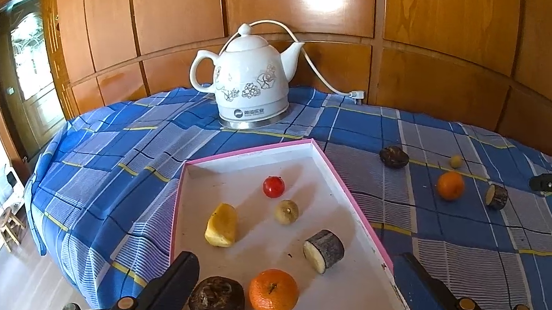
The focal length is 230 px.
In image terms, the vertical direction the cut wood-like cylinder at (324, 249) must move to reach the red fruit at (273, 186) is up.
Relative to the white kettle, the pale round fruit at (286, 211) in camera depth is closer.
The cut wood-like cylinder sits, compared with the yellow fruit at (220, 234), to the right in the photo.
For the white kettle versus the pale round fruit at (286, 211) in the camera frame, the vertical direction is up.
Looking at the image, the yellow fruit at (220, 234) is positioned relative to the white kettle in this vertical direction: down.
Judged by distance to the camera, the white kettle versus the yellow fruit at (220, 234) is farther.
